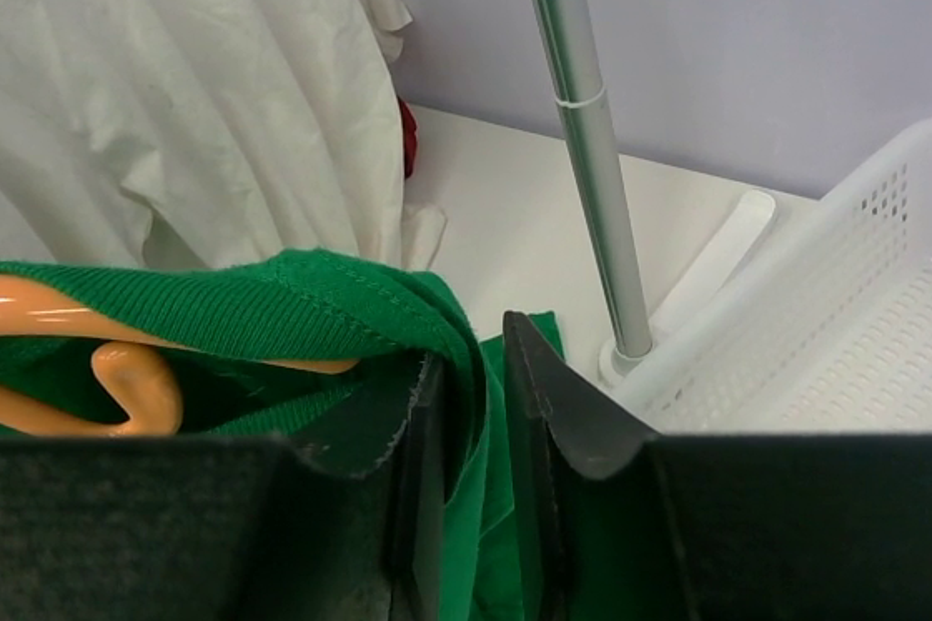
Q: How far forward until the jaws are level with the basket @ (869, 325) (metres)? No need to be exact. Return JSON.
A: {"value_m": 0.17}
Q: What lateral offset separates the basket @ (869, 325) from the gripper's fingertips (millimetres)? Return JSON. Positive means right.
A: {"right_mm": 271}
